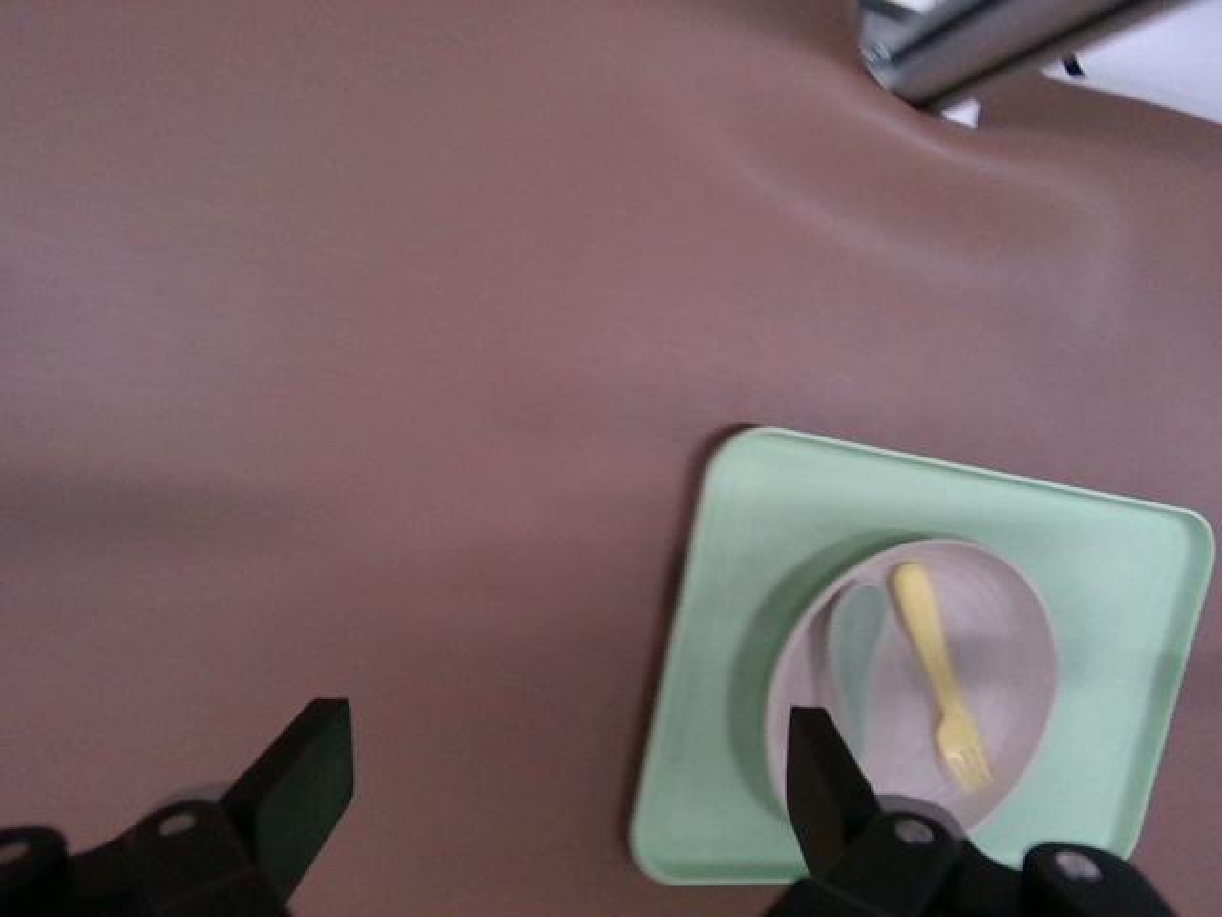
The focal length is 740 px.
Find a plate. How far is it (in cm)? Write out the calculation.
Pixel: (995, 619)
Edge pixels: (896, 794), (935, 539)
Size in pixels = √((935 - 896)² + (794 - 539)²) = 258 px
Real size ≈ 15.9 cm
Depth = focal length × real size / size in pixels = 740 × 15.9 / 258 = 45.6 cm
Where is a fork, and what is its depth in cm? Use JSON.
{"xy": [957, 736], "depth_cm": 44.5}
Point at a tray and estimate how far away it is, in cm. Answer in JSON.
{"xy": [795, 505], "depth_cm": 41.5}
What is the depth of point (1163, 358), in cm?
47.7
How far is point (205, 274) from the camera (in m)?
0.323
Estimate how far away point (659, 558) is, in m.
0.400
